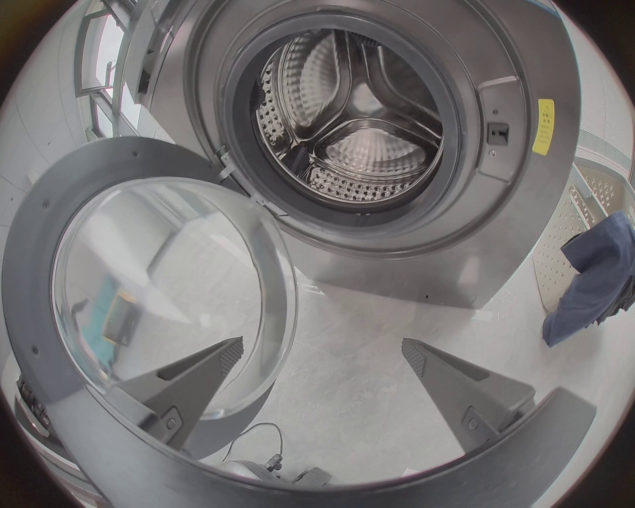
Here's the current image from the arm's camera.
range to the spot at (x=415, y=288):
388 millimeters
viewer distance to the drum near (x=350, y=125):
393 millimeters
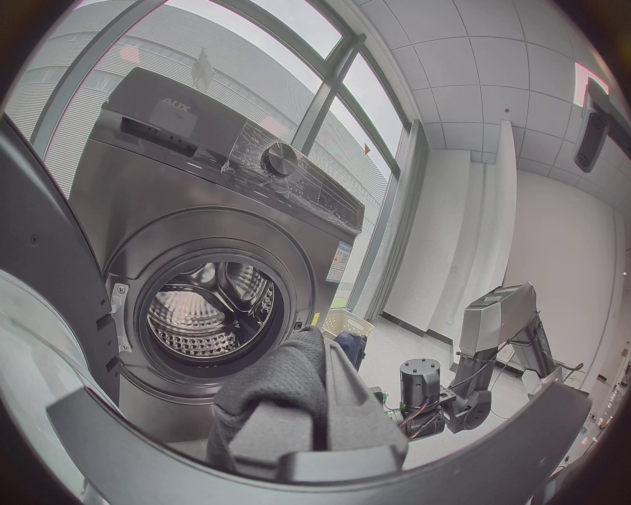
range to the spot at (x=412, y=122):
1923 millimeters
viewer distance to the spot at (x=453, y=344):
1729 millimeters
